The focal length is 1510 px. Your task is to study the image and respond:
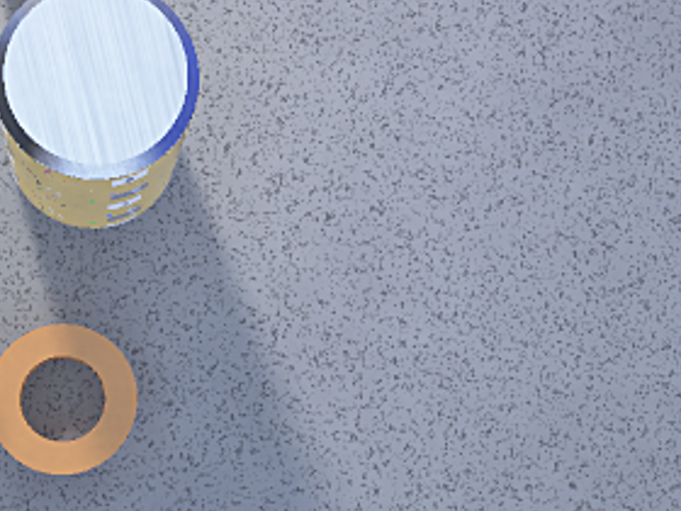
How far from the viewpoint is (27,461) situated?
55.2 cm

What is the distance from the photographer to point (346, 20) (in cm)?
61.3

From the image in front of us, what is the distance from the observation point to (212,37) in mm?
603

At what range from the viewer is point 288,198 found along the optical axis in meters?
0.60

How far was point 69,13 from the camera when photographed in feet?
1.54

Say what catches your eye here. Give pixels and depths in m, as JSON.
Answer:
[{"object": "can", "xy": [93, 98], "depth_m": 0.469}]

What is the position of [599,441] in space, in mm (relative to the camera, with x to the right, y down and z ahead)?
(102, 73, 610)

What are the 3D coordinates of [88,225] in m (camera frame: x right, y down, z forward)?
(-0.096, -0.012, 0.572)

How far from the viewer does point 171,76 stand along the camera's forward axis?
1.555ft

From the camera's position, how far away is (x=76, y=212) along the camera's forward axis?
54.4cm

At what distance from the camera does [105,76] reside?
1.543 feet
